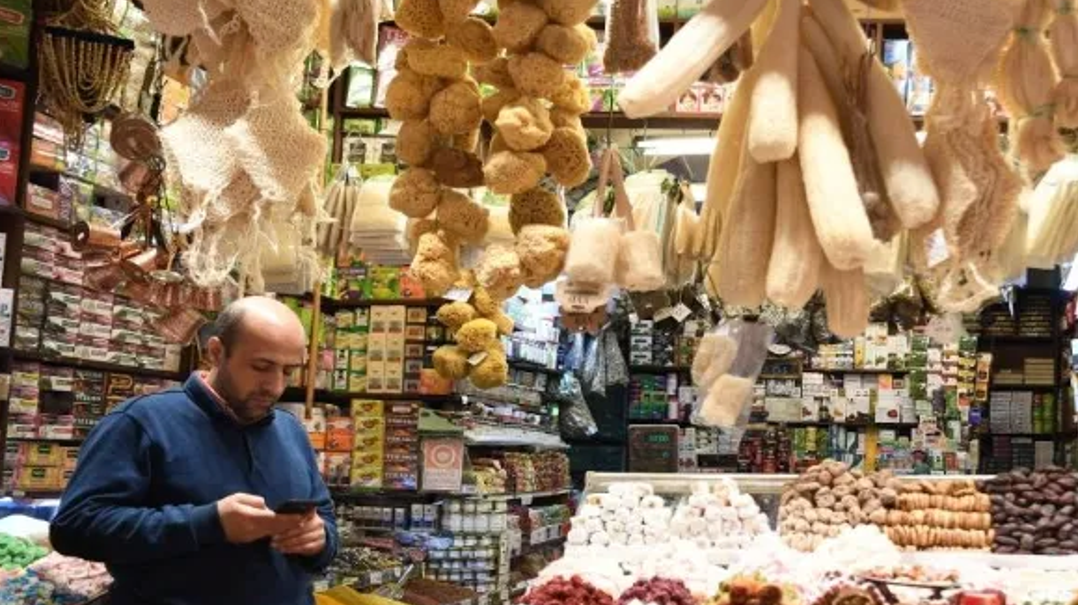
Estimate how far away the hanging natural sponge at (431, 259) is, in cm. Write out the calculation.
Opposite edges: (434, 230), (434, 297)
Physical span ≈ 18.2 cm
Span in pixels = 297 - 230 = 67 px
Focal length ≈ 1130 px
Distance from the camera = focal length · physical span / span in pixels = 1130 · 18.2 / 67 = 307.0 cm
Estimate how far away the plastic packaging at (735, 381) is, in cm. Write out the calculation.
Opposite edges: (742, 319), (709, 426)
Physical span ≈ 36.2 cm
Span in pixels = √((742 - 709)² + (426 - 319)²) = 112 px
Distance from the camera = focal length · physical span / span in pixels = 1130 · 36.2 / 112 = 365.2 cm
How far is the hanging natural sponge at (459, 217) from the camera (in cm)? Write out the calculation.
Opposite edges: (439, 200), (485, 234)
Physical span ≈ 15.4 cm
Span in pixels = √((485 - 439)² + (234 - 200)²) = 57 px
Distance from the camera = focal length · physical span / span in pixels = 1130 · 15.4 / 57 = 305.3 cm
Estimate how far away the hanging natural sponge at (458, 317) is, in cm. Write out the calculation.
Opposite edges: (441, 324), (469, 303)
Physical span ≈ 14.9 cm
Span in pixels = √((469 - 441)² + (324 - 303)²) = 35 px
Distance from the camera = focal length · physical span / span in pixels = 1130 · 14.9 / 35 = 481.1 cm
